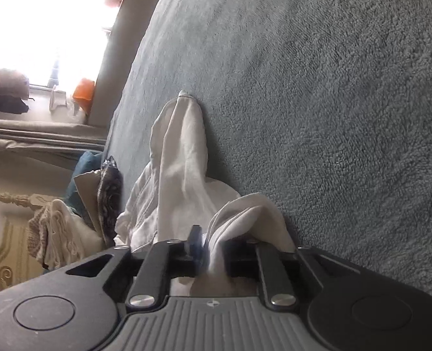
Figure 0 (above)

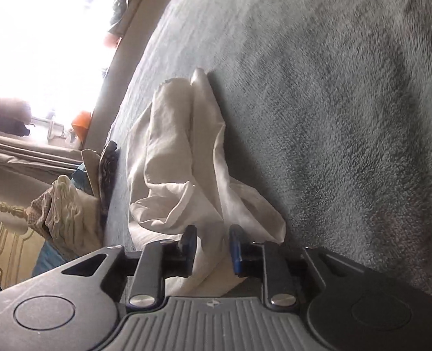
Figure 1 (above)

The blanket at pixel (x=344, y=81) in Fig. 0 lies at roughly 10 cm from the camera.
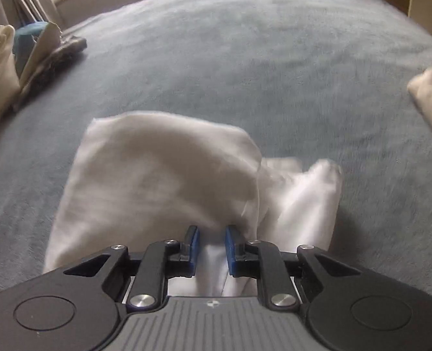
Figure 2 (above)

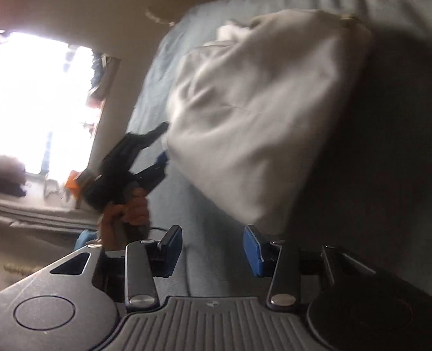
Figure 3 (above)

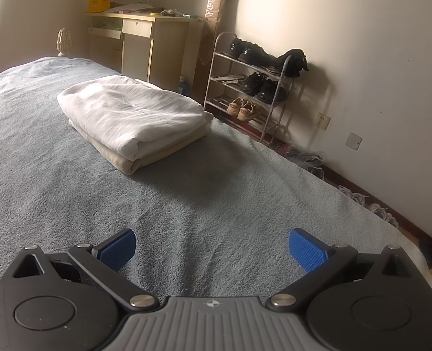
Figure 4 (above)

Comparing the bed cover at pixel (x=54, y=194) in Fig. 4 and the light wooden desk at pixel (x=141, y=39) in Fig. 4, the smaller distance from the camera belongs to the bed cover.
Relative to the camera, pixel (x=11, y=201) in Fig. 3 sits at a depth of 165 cm.
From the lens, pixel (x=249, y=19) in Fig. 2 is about 39 cm away.
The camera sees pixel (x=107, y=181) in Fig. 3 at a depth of 36 cm.
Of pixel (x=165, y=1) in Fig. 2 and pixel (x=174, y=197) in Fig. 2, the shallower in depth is pixel (x=174, y=197) in Fig. 2.
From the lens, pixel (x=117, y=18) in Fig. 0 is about 115 cm away.
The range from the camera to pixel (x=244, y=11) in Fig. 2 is 43 cm.
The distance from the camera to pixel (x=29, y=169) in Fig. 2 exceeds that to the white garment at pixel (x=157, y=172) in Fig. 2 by 12 cm.
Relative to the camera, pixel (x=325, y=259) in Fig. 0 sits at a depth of 7 cm.
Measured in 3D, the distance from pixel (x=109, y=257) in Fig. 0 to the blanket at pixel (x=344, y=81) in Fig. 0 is 13 cm.
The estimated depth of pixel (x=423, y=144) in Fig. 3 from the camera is 14 cm.
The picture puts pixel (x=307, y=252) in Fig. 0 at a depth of 8 cm.
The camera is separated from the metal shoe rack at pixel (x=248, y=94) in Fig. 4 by 123 cm.
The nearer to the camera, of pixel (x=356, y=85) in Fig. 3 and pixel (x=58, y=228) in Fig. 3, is pixel (x=356, y=85) in Fig. 3.
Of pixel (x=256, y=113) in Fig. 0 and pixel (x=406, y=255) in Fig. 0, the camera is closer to pixel (x=406, y=255) in Fig. 0.
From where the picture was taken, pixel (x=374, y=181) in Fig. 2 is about 17 cm away.
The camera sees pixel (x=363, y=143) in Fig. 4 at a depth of 119 cm.
